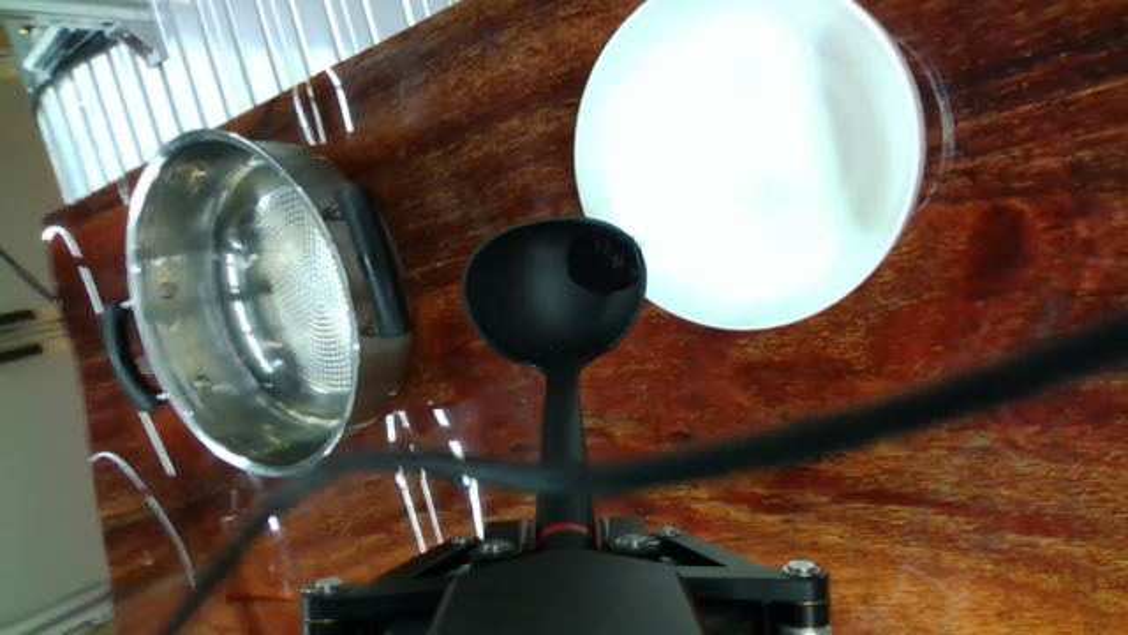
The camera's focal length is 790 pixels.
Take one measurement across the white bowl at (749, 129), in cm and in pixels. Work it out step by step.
Physical size: about 18.5 cm
Edge pixels: (575, 164), (922, 164)
Size in pixels = 922 - 575 = 347 px
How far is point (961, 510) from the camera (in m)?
0.470
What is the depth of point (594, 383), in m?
0.591
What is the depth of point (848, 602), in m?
0.522
